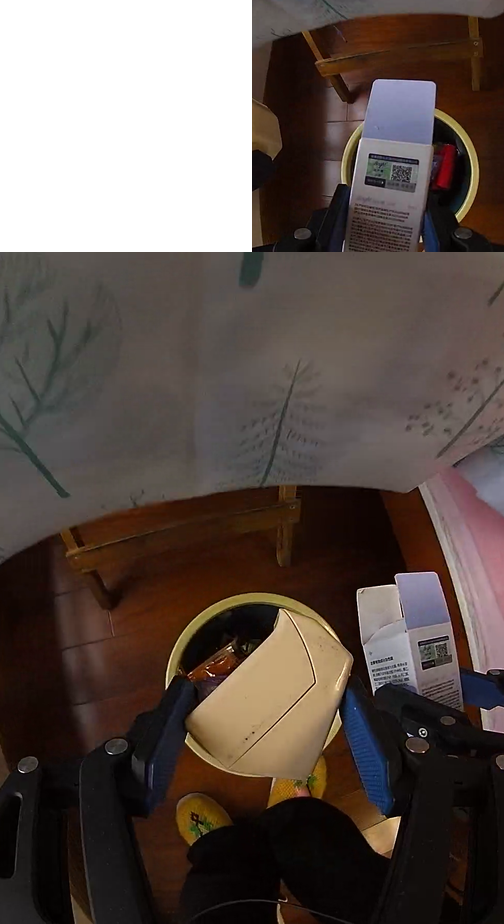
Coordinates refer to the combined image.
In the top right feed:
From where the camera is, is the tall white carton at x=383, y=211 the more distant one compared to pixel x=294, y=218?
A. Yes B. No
B
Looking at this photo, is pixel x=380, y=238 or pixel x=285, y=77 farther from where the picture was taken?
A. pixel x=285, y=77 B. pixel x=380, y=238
A
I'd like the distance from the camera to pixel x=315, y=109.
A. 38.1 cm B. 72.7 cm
B
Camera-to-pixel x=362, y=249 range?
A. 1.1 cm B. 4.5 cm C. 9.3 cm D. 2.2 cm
C
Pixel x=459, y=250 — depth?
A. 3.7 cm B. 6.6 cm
B
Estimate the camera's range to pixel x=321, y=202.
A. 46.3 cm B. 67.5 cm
B
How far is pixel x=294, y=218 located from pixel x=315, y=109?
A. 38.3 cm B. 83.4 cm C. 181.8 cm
A
